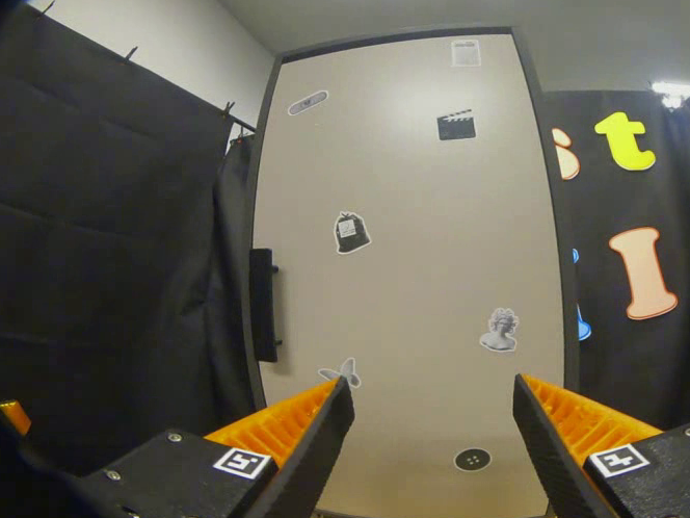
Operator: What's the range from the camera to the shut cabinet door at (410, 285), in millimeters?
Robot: About 342 millimeters from the camera.
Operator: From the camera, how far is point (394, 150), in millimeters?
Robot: Its depth is about 362 millimeters.
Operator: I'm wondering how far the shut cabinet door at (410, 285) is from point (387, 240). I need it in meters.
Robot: I'd say 0.060 meters.
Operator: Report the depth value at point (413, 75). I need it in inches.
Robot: 14.3 inches or so.
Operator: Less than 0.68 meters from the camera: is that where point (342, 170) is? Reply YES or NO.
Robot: YES.
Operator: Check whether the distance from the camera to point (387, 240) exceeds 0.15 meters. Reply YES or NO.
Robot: YES.
